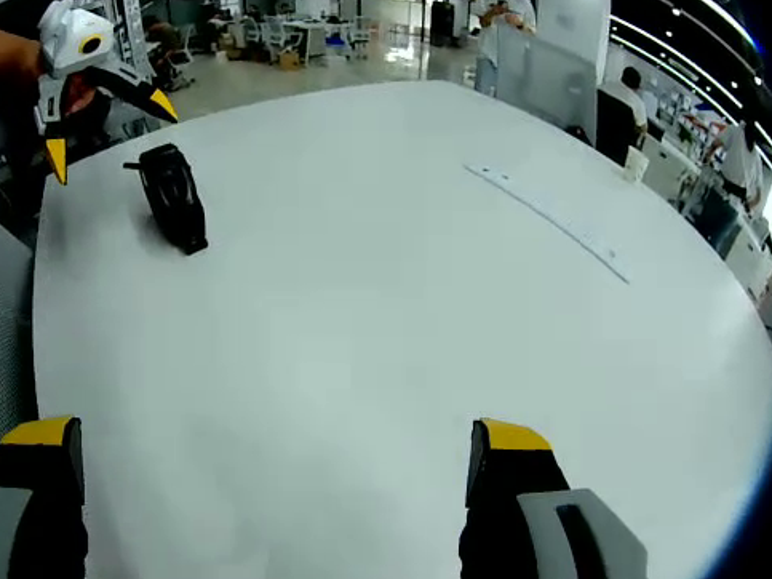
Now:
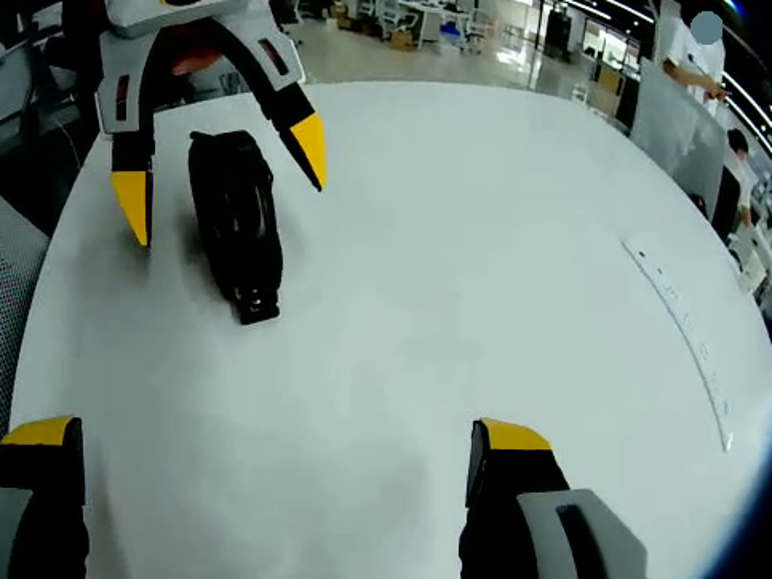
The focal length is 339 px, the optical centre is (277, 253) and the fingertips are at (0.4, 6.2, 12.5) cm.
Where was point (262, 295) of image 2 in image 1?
[199, 236]
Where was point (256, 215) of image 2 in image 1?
[185, 186]
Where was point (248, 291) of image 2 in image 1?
[188, 238]
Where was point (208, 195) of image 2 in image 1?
[156, 172]
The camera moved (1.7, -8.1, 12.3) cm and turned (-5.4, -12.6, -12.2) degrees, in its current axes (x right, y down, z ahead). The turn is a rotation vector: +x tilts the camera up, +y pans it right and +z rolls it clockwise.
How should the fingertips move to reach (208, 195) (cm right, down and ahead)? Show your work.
In image 1: (156, 172)
Lens distortion: too large to triangulate
Depth ≈ 19.1 cm
Right of the camera = (x − centre x) × depth / focal length = (208 − 277) × 19.1 / 339 = -3.9 cm
Down from the camera = (y − centre y) × depth / focal length = (195 − 253) × 19.1 / 339 = -3.3 cm
Offset = (right, down, depth) − fingertips = (-3.9, -3.3, 19.1) − (0.4, 6.2, 12.5) = (-4.3, -9.5, 6.6) cm
Between the fingers? no
